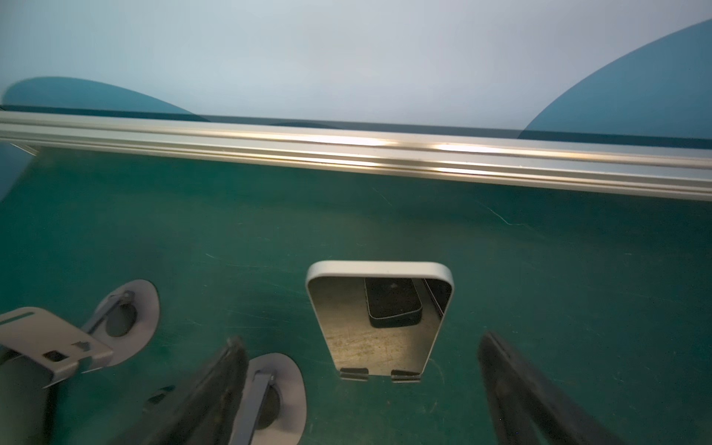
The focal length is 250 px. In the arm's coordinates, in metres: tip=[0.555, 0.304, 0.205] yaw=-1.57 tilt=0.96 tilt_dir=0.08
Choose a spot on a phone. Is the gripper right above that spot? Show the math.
Phone: pixel (379, 322)
Spot straight below the gripper: (368, 345)
Error right in the image: about 0.008 m
Error up in the image: about 0.011 m
Image right, in the arm's axes = (cos(yaw), sin(yaw)) = (cos(-1.57), sin(-1.57)) = (0.001, -1.000)
Image up, in the arm's axes = (-sin(yaw), cos(yaw)) = (1.000, 0.001)
Move = error right * image right + error up * image up = 0.008 * (0.001, -1.000) + 0.011 * (1.000, 0.001) = (0.011, -0.008) m
Target = tip + move = (0.555, 0.304) + (0.011, -0.008) = (0.566, 0.296) m
Distance to move = sqrt(0.011^2 + (-0.008)^2) = 0.014 m
Lined up (within 0.02 m)? 0.014 < 0.02, so yes
